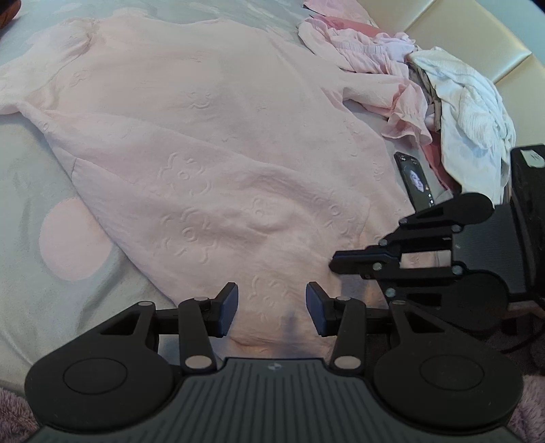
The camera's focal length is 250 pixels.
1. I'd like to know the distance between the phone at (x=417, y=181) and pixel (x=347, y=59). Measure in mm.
Around 336 millimetres.
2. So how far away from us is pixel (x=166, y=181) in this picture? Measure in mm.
About 189 millimetres.
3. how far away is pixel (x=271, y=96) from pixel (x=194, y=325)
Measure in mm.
That's roughly 279 millimetres.
